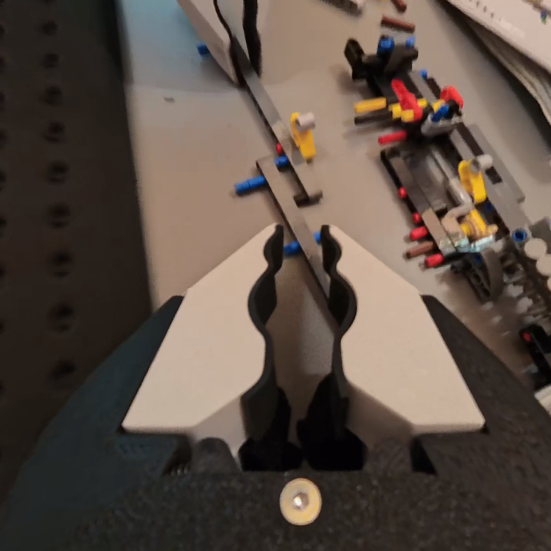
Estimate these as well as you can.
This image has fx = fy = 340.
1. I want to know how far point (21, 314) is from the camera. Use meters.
~0.139 m.
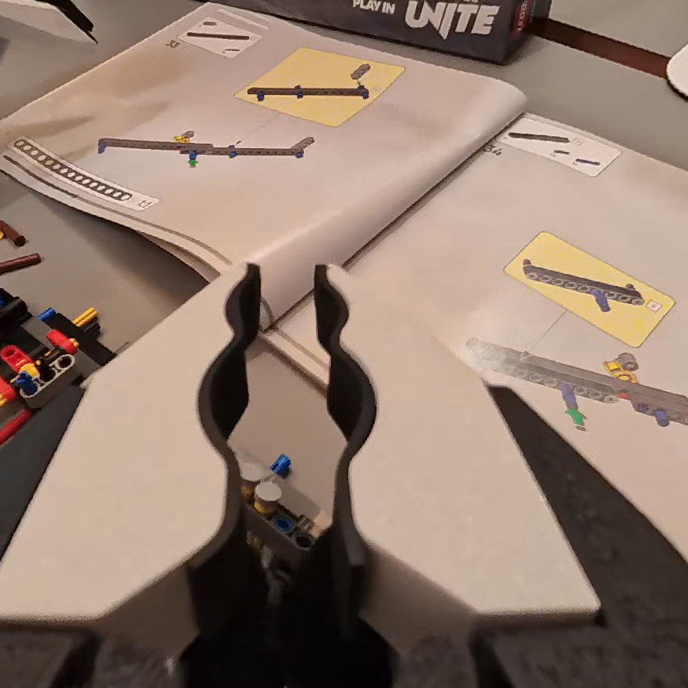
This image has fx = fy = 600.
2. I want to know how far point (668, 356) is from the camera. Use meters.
~0.235 m.
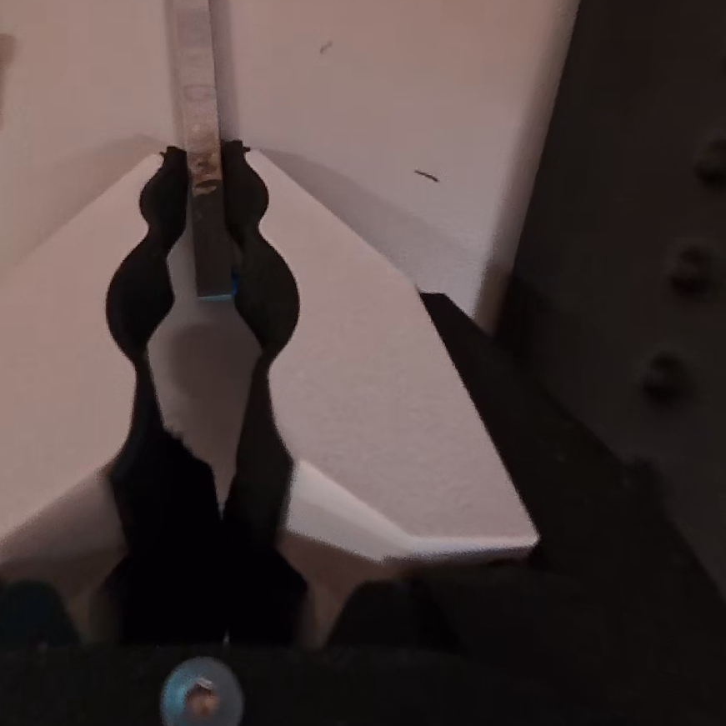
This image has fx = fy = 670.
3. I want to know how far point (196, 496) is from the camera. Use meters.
~0.158 m.
